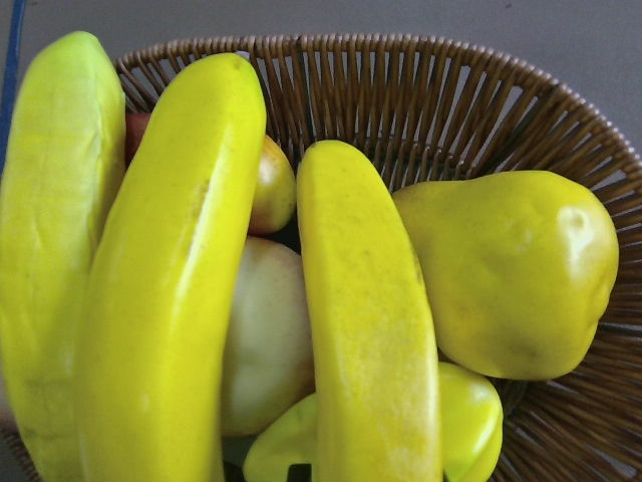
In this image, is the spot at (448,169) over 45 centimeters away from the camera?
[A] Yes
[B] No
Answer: [B]
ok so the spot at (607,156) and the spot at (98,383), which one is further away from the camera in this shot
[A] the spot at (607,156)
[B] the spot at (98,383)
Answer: [A]
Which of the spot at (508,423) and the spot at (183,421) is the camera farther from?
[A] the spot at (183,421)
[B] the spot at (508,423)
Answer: [B]
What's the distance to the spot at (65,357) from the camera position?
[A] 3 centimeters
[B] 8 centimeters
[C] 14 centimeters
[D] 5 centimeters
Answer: [C]
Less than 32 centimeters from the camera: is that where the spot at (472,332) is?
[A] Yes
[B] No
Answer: [A]
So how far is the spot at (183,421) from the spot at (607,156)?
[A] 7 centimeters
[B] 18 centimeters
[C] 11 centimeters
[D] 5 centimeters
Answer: [B]
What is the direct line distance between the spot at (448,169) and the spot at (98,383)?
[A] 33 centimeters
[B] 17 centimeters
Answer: [B]
